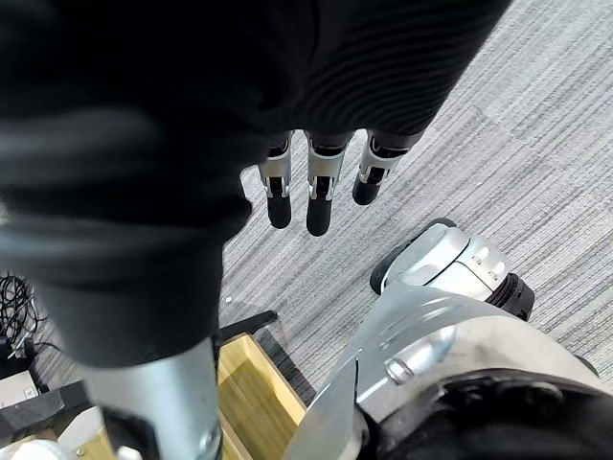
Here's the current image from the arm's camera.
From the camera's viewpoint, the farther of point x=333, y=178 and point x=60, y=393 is point x=60, y=393.
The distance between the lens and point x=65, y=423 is 26.5 centimetres.
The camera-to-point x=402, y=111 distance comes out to 7.9 centimetres.
